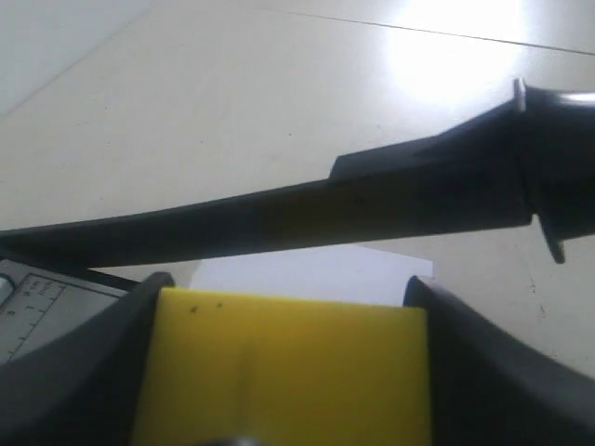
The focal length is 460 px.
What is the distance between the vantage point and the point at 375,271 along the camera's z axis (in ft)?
0.853

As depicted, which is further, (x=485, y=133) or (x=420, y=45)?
(x=420, y=45)

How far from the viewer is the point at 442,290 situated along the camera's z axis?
109mm

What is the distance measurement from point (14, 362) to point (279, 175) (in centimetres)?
25.9

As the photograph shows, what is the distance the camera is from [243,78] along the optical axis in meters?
0.423

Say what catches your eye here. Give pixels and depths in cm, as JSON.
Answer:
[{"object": "paper", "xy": [307, 273], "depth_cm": 26.0}, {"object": "cube", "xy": [289, 373], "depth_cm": 9.5}]

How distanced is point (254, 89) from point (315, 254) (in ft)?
0.645

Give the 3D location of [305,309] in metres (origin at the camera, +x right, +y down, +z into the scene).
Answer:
(0.002, 0.024, 0.101)

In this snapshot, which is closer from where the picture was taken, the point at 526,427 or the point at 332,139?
the point at 526,427

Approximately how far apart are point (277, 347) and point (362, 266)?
0.171 m

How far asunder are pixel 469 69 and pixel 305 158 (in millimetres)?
197

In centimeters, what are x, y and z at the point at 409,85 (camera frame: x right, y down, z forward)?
(10.1, -10.3, 40.7)

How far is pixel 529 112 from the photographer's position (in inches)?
4.27

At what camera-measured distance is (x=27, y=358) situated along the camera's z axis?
0.073 metres

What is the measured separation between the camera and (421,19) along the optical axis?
1.649 ft

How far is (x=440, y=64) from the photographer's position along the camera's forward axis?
43.1 cm

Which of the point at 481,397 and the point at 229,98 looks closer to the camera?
the point at 481,397

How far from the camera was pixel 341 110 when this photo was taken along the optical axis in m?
0.382
